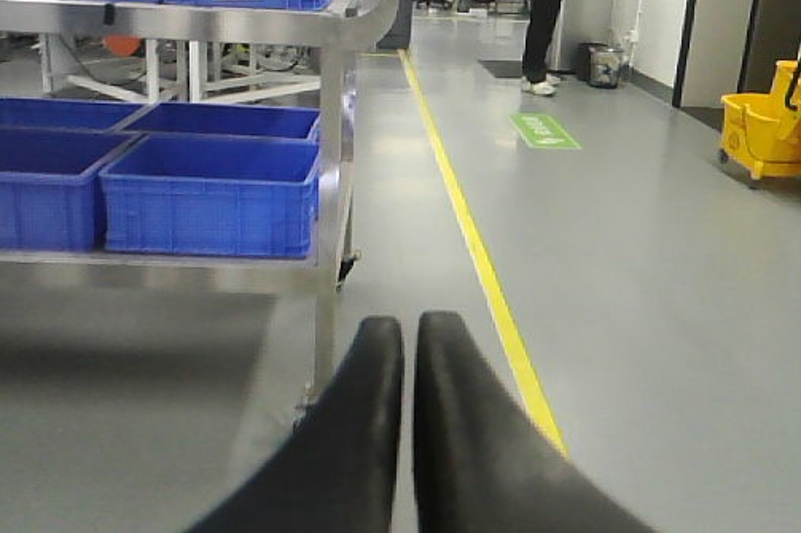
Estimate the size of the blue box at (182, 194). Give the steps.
True size ≈ 39.5 cm
Edges: (105, 191), (312, 199)
Size in pixels = √((312 − 105)² + (199 − 191)²) = 207 px
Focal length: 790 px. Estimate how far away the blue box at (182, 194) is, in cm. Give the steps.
Depth = focal length × true size / size in pixels = 790 × 39.5 / 207 = 150.7 cm
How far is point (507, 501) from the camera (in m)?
0.070
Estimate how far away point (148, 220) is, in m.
1.531
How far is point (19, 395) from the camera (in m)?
1.713
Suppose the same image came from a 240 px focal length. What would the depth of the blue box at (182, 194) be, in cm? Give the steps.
Depth = focal length × true size / size in pixels = 240 × 39.5 / 207 = 45.8 cm
